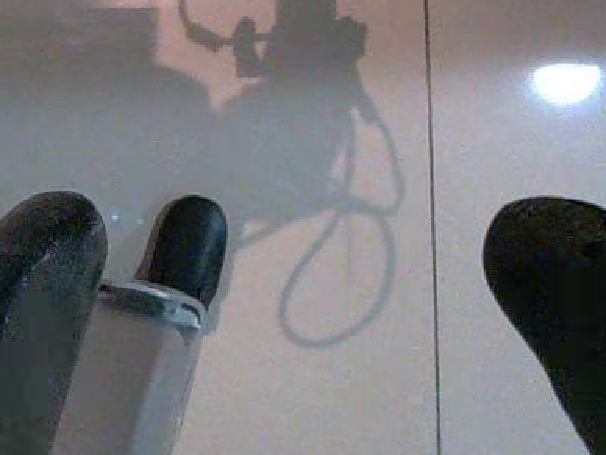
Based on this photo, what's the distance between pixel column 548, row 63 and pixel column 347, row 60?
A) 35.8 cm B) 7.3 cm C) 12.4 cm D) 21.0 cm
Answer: D
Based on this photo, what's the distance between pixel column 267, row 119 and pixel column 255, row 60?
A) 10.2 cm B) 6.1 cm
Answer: B
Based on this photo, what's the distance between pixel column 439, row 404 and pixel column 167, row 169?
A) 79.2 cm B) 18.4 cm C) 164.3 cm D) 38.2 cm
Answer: D
